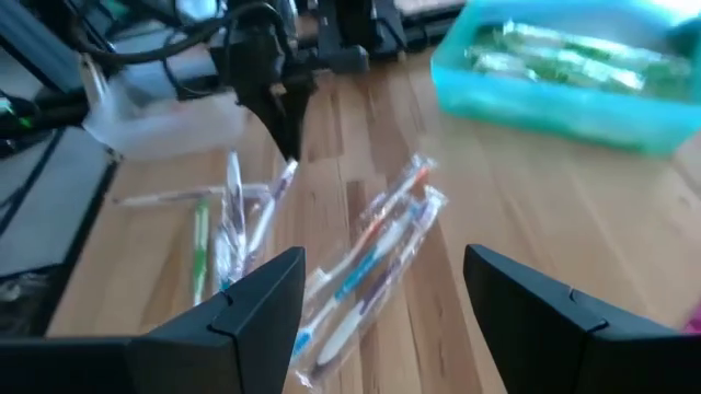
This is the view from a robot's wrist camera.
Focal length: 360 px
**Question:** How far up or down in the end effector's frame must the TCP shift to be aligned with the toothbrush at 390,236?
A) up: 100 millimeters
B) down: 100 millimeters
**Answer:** B

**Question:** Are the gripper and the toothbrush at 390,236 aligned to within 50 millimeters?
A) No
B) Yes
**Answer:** A

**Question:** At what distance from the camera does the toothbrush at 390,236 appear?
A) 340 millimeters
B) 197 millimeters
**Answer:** A

